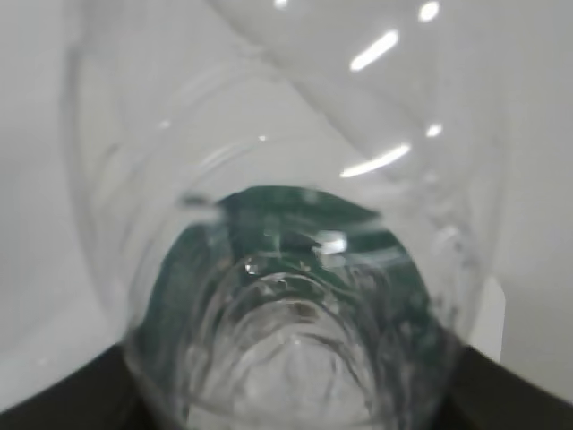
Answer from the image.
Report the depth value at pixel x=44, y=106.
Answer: Approximately 36.9 cm.
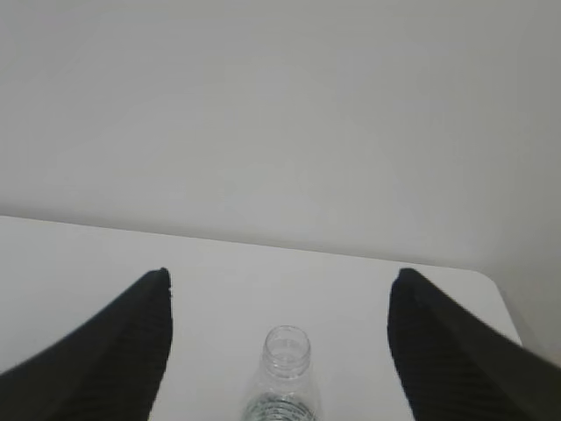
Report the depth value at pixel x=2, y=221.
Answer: Approximately 59.7 cm.
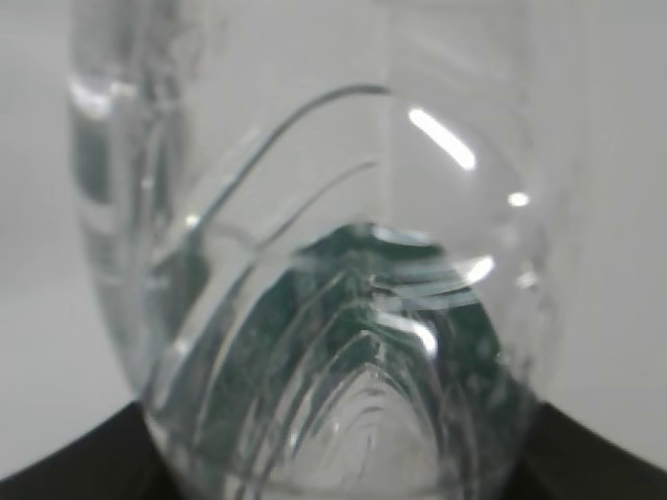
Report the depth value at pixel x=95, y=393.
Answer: Approximately 38.9 cm.
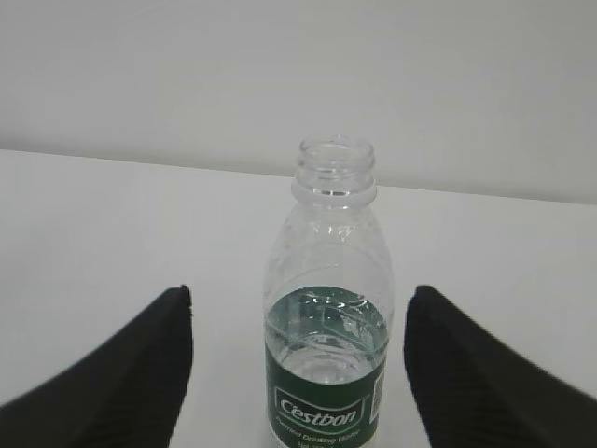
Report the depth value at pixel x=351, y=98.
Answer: Approximately 46.2 cm.
